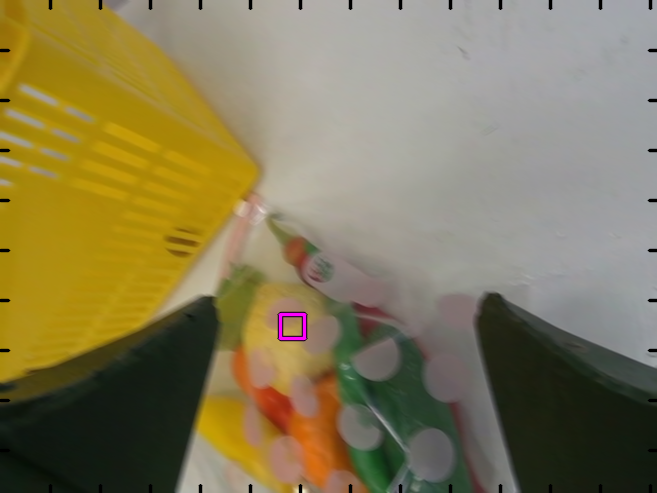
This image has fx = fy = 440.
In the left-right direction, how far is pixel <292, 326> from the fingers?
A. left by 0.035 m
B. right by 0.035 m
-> A.
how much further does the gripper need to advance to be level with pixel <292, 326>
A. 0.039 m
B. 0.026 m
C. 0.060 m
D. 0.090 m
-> C.
